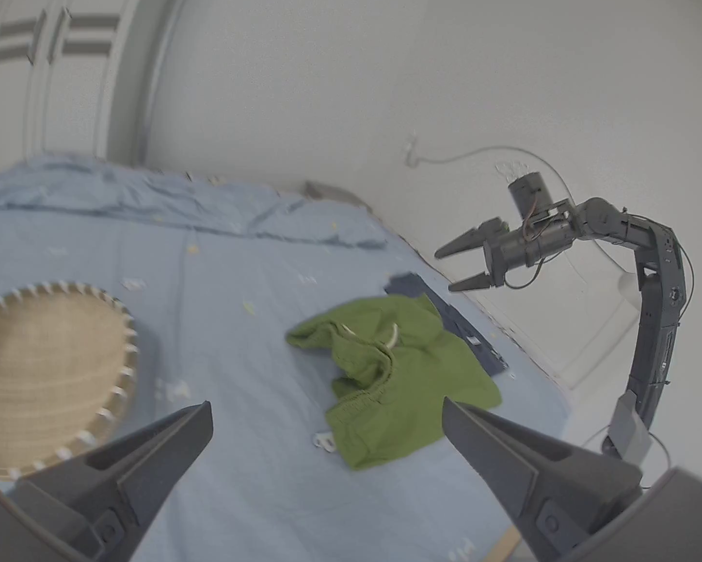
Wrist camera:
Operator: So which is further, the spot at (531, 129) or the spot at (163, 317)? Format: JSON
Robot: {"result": "spot at (531, 129)"}
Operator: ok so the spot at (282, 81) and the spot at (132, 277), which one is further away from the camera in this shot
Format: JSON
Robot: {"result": "spot at (282, 81)"}
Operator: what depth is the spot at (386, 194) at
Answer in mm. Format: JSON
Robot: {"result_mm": 1549}
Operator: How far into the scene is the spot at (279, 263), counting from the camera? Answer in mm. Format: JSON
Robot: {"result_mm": 656}
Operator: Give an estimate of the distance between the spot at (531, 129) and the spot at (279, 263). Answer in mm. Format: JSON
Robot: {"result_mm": 1110}
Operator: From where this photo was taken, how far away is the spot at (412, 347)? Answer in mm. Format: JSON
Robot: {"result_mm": 545}
